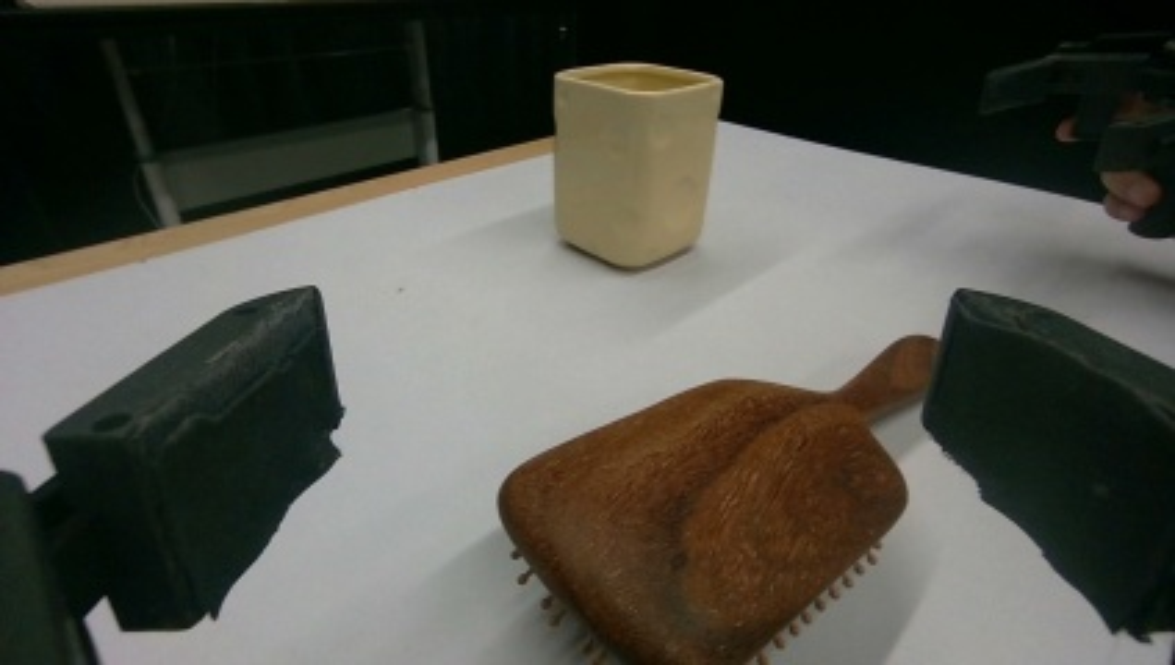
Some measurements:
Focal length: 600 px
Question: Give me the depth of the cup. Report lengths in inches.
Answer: 13.4 inches.

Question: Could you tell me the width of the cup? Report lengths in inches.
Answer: 3.8 inches.

